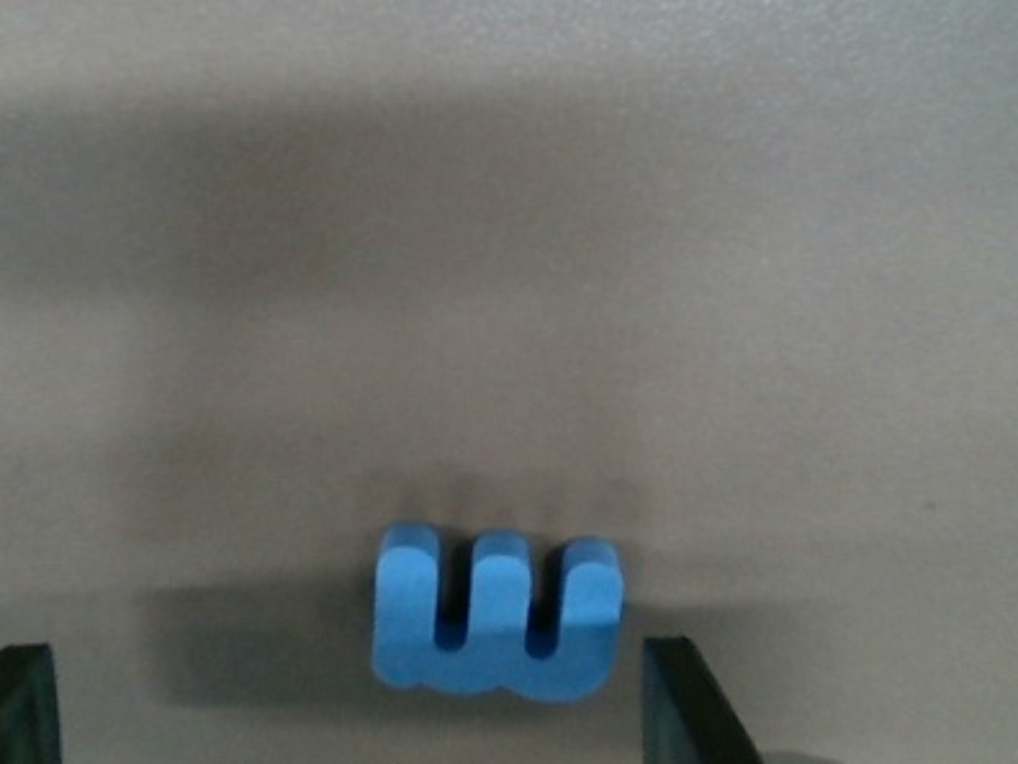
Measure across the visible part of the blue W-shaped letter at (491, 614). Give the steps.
True span ≈ 3.7 cm
Opposite edges: (374, 605), (620, 624)
Span in pixels = √((620 - 374)² + (624 - 605)²) = 247 px
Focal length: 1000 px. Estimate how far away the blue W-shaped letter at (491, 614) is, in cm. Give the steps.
Depth = focal length · true span / span in pixels = 1000 · 3.7 / 247 = 15.0 cm
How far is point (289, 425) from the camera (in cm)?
15.1
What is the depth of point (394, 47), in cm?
13.7
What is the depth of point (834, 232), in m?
0.139
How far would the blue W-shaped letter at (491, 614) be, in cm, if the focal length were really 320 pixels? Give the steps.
Depth = focal length · true span / span in pixels = 320 · 3.7 / 247 = 4.8 cm
